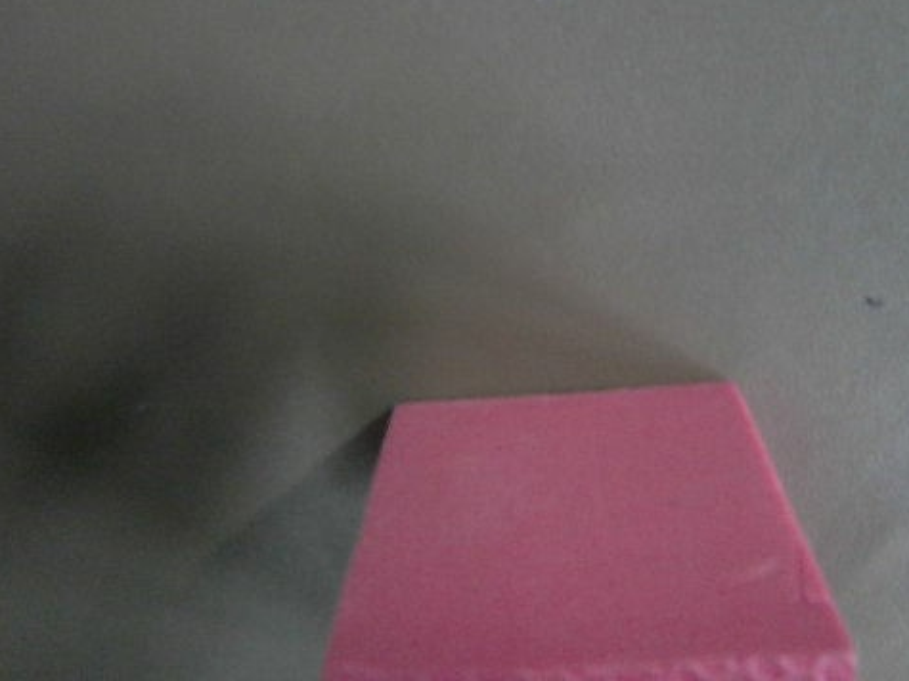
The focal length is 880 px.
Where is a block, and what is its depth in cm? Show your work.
Pixel: (605, 536)
Opposite edges: (362, 531), (800, 531)
Apparent span = 800 − 362 = 438 px
Physical span ≈ 5.9 cm
Depth = focal length × physical span ÷ apparent span = 880 × 5.9 ÷ 438 = 11.9 cm
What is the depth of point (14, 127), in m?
0.144
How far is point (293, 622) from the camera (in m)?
0.172
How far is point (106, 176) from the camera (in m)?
0.146
